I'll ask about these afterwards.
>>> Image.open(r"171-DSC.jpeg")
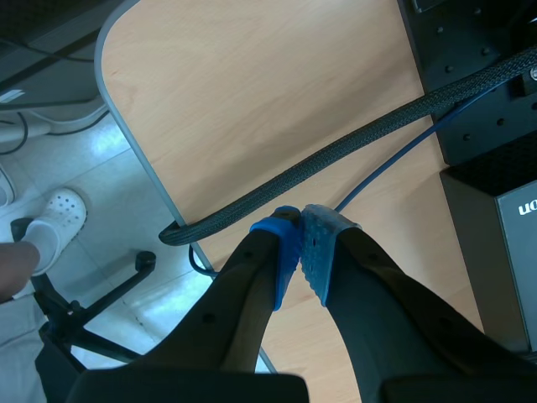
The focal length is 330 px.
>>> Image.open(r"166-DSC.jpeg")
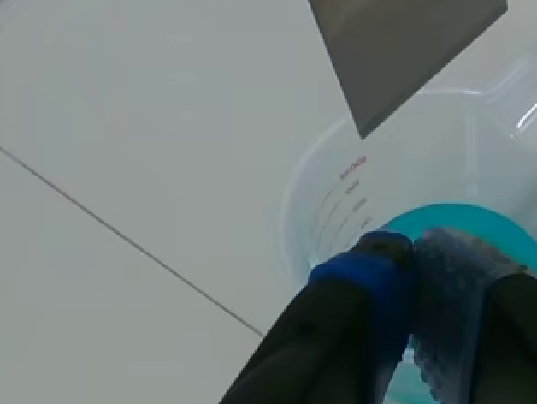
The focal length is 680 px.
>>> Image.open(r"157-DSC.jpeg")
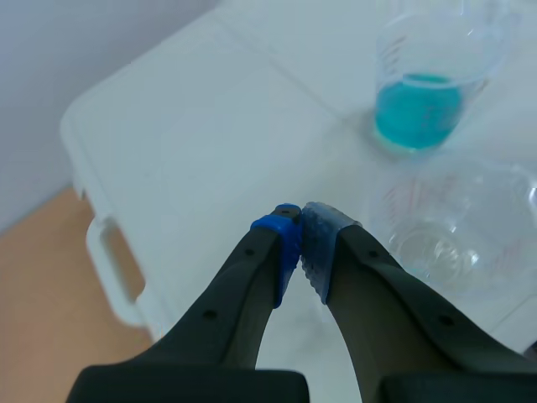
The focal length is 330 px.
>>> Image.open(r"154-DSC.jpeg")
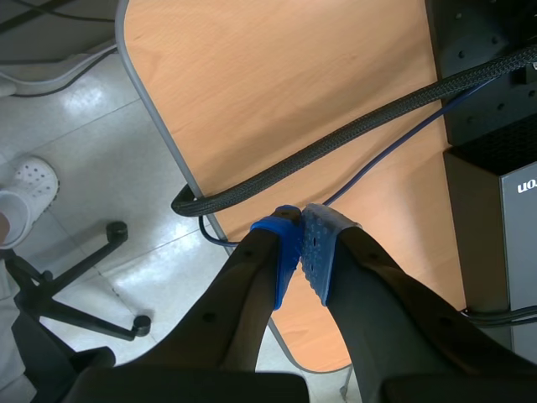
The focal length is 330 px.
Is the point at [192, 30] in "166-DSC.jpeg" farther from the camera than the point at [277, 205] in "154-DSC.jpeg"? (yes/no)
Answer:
Yes.
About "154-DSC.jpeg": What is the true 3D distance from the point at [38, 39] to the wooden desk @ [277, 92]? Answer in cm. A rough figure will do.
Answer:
55 centimeters.
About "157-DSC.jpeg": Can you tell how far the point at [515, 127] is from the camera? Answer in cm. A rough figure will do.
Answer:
30 centimeters.
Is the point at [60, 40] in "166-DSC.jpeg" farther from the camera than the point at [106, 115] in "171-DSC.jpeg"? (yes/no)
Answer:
No.
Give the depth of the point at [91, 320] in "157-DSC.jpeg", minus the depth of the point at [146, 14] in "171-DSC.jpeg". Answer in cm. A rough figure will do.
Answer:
29 centimeters.
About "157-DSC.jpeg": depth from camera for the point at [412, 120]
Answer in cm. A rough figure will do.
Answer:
28 centimeters.
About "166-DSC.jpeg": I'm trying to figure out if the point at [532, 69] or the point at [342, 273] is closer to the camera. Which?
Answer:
The point at [342, 273].
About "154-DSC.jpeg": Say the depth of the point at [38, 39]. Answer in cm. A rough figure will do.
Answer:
58 centimeters.
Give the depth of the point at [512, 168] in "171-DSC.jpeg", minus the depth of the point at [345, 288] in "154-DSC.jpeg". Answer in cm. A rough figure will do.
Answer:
15 centimeters.
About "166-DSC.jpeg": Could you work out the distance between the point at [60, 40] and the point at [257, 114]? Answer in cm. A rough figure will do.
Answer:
15 centimeters.
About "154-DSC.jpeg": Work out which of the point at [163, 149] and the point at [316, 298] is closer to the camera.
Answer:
The point at [316, 298].
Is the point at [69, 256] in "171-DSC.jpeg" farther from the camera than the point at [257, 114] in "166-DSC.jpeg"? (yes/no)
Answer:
Yes.
